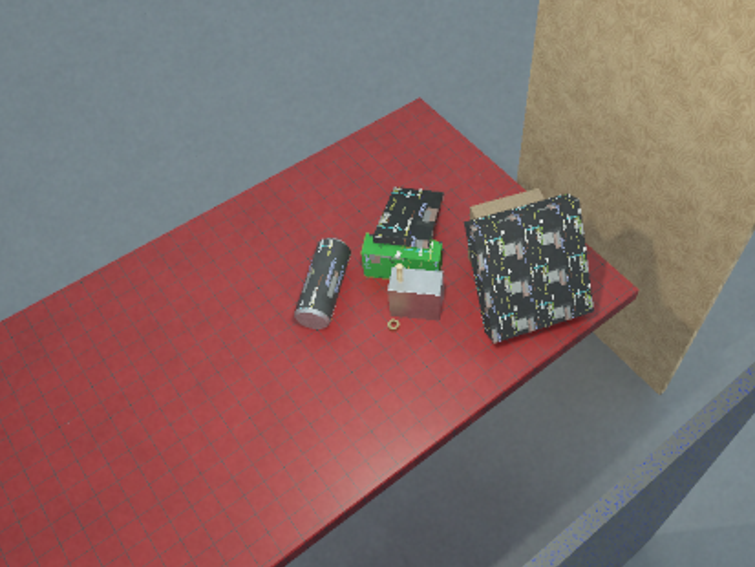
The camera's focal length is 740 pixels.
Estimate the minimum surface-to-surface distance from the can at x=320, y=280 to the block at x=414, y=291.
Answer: 7.6 cm
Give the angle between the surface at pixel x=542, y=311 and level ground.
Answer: 55°
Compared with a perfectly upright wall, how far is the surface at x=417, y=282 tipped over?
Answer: 89°
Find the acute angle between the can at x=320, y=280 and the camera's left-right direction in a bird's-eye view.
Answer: 78°
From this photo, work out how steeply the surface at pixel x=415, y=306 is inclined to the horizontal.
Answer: 90°
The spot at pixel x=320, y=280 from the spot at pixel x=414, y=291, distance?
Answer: 13.9 cm
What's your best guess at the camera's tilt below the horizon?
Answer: 56°
